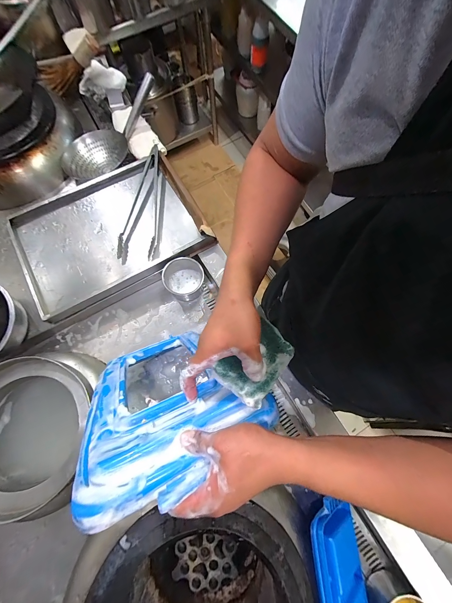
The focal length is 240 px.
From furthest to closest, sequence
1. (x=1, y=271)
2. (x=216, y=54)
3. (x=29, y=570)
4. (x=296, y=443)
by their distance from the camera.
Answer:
(x=216, y=54)
(x=1, y=271)
(x=29, y=570)
(x=296, y=443)

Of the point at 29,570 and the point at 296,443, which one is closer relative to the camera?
the point at 296,443

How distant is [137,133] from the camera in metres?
0.880

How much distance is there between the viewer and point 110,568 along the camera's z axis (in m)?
0.442

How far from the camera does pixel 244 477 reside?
24.3cm

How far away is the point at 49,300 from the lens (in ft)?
2.323

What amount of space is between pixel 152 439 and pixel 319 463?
0.664ft

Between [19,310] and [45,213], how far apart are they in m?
0.322

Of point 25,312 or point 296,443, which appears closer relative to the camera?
point 296,443

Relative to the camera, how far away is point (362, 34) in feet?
0.523

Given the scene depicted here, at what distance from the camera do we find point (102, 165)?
3.001ft

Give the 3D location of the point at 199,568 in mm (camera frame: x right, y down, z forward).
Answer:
(-73, 736, 634)

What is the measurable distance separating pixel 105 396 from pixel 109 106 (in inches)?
41.10

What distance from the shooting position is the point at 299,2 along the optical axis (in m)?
1.194

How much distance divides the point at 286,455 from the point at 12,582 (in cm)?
81.3

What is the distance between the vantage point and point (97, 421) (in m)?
0.366

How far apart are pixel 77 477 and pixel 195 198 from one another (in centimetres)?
170.3

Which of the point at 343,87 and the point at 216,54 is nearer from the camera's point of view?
the point at 343,87

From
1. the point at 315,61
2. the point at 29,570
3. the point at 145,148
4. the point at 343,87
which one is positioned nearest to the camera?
the point at 343,87

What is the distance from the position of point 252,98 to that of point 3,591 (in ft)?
7.363

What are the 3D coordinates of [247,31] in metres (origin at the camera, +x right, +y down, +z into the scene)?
(0.104, -1.300, 1.186)

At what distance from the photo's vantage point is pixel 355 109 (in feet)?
0.573

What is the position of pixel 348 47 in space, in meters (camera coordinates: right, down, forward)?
(0.086, -0.177, 0.170)
